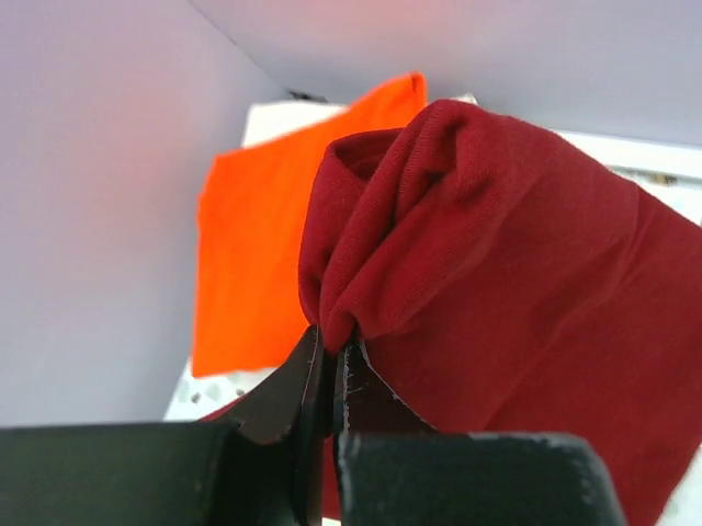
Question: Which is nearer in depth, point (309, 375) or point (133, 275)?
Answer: Point (309, 375)

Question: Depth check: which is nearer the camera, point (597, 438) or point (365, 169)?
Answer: Point (365, 169)

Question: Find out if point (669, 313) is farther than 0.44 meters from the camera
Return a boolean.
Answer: False

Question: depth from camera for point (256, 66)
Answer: 0.452 meters

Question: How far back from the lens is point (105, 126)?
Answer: 0.359 meters

